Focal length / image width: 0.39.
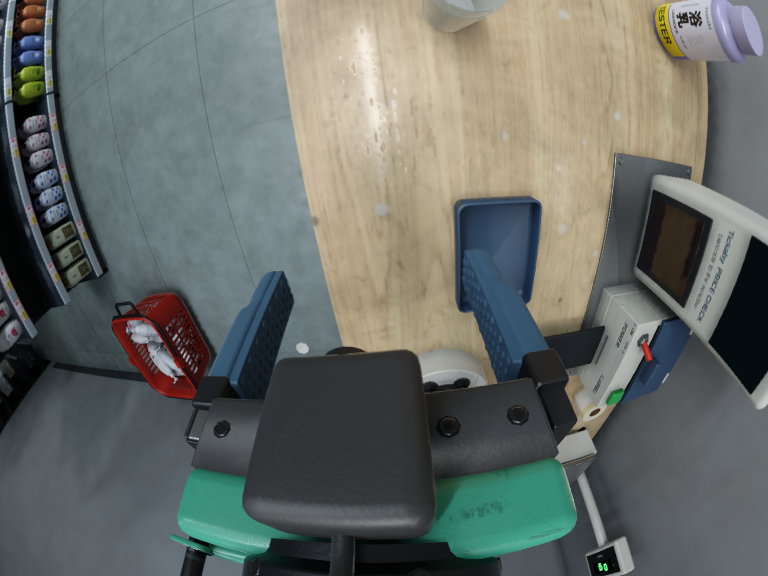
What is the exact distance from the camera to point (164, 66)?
31.54 inches

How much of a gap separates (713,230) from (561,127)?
0.218 m

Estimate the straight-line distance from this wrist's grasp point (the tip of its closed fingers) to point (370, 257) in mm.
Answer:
226

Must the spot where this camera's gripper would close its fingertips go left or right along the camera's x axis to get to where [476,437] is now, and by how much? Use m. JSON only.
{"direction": "right", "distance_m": 0.022}

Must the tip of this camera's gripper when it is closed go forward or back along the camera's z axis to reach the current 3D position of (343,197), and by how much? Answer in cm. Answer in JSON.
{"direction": "forward", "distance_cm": 18.5}

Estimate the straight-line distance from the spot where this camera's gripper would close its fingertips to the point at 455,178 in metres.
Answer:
0.222

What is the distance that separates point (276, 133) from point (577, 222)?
3.651ft

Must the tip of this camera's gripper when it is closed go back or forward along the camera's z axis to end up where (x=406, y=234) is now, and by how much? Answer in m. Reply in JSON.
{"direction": "forward", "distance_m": 0.208}

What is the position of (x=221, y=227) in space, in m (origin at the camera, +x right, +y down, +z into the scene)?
(-0.758, -0.282, 1.232)

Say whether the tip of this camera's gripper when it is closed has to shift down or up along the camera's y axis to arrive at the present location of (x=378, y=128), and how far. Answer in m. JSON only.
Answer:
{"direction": "up", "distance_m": 0.157}

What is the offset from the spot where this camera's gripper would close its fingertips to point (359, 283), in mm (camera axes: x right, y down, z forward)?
(-26, -1, 242)

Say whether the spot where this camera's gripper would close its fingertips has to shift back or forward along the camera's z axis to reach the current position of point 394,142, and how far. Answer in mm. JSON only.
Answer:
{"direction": "forward", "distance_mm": 154}

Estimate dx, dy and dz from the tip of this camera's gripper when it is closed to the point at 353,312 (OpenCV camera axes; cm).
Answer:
(-3.6, 3.7, 26.6)

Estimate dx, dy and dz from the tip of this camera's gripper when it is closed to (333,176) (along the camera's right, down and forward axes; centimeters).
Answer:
(-5.0, -11.4, 17.3)

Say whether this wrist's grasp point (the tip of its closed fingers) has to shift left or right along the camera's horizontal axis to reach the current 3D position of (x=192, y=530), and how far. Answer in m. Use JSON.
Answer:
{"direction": "left", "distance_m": 0.033}

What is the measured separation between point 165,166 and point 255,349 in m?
1.496

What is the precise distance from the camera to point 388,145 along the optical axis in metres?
0.283

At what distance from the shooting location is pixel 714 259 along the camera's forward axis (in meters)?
0.183

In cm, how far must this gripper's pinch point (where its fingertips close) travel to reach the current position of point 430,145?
21.7

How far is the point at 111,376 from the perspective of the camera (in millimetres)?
1794
